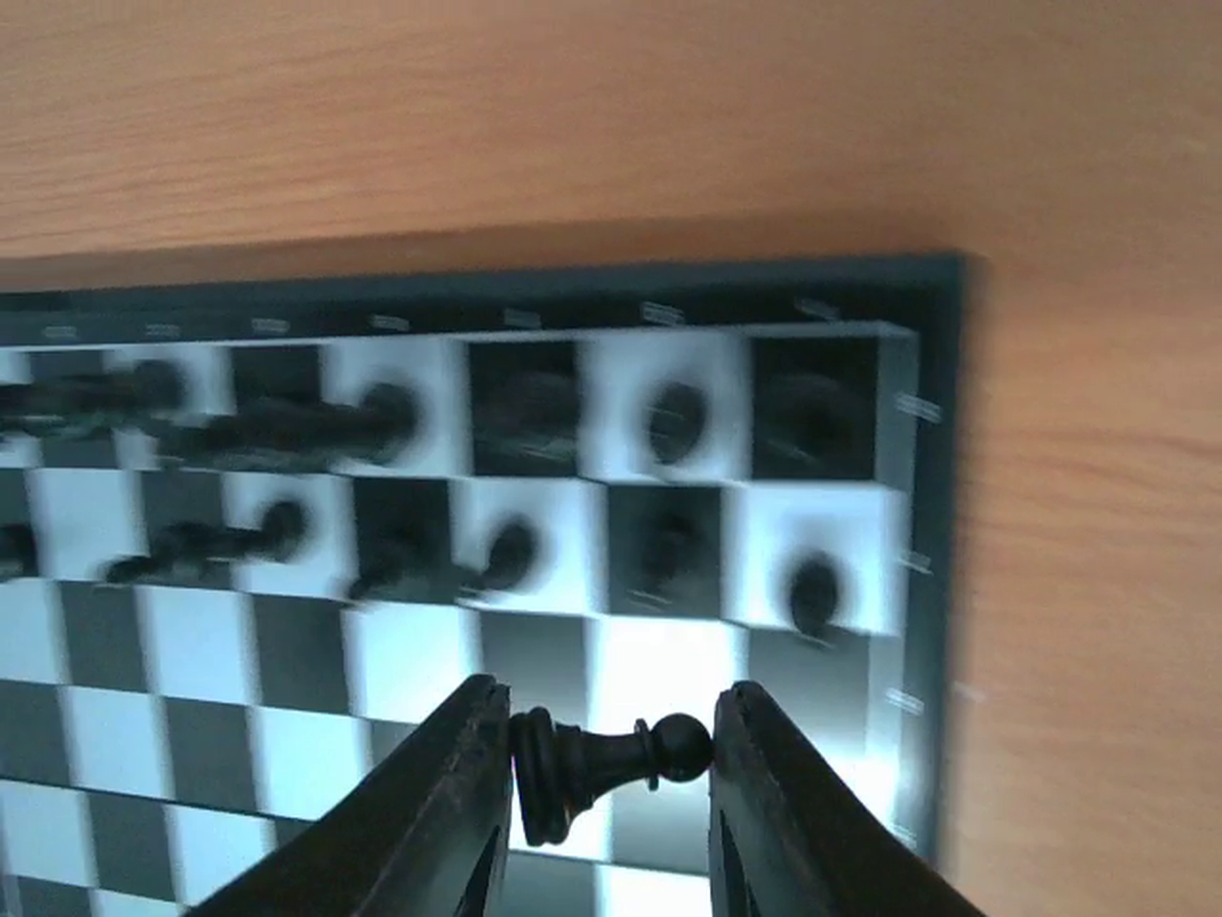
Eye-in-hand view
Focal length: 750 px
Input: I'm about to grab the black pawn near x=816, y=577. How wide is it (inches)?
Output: I'd estimate 0.4 inches.
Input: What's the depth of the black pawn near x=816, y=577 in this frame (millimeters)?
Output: The black pawn near x=816, y=577 sits about 158 millimeters away.
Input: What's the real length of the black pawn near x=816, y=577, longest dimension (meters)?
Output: Somewhere around 0.017 meters.
